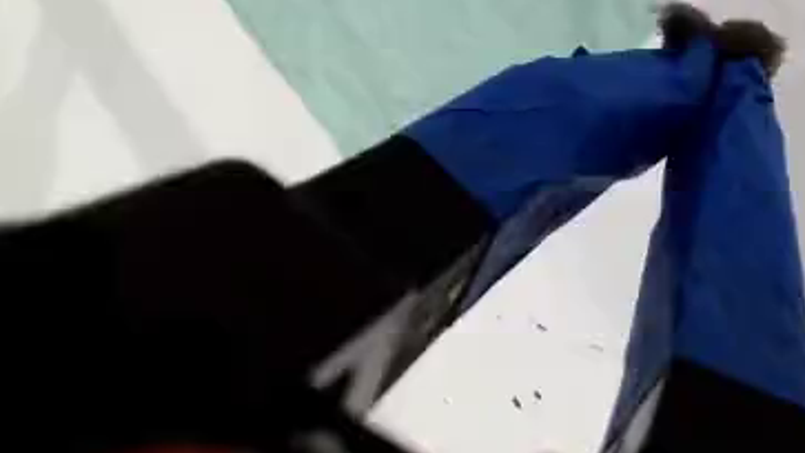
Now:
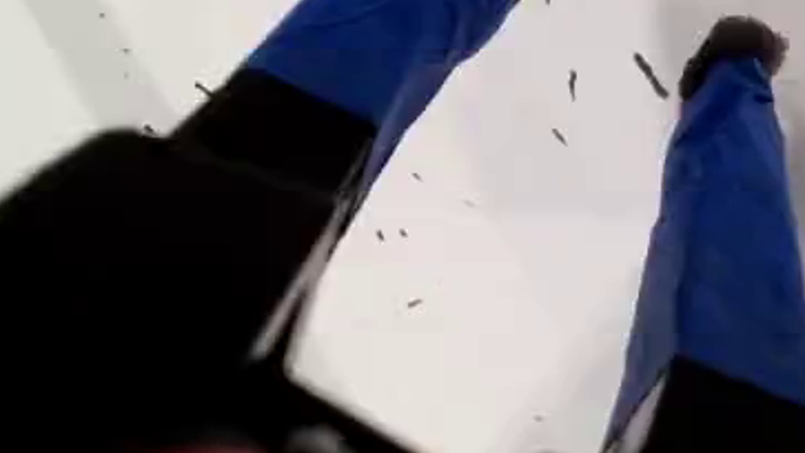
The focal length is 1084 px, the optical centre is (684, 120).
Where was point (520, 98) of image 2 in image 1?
[627, 220]
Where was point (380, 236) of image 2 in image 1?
[516, 403]
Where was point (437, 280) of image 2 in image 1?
[579, 442]
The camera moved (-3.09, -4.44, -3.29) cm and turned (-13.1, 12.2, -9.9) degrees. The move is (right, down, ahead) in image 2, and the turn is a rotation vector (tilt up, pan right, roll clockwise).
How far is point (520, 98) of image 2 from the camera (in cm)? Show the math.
Same point in image 1: (627, 220)
Lens distortion: small
With the camera's turn undone = (627, 220) rotated by (13.1, -12.2, 9.9) degrees = (393, -62)
Disparity in y = -62 - 98 = -160 px
Pixels from centre = -62 - 120 = -182 px
Depth = (focal length × move down - pixels from centre × move ahead) / disparity = (1084 × (-4.44) - (-182) × (-3.29)) / (-160) = (-4812.96 - 598.78) / (-160) = -5411.74 / (-160) = 33.8 cm
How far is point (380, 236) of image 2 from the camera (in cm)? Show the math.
Same point in image 1: (516, 403)
Lens distortion: small
With the camera's turn undone = (516, 403) rotated by (13.1, -12.2, 9.9) degrees = (250, 104)
Disparity in y = 104 - 236 = -132 px
Pixels from centre = 104 - 120 = -16 px
Depth = (focal length × move down - pixels from centre × move ahead) / disparity = (1084 × (-4.44) - (-16) × (-3.29)) / (-132) = (-4812.96 - 52.64) / (-132) = -4865.6 / (-132) = 36.9 cm
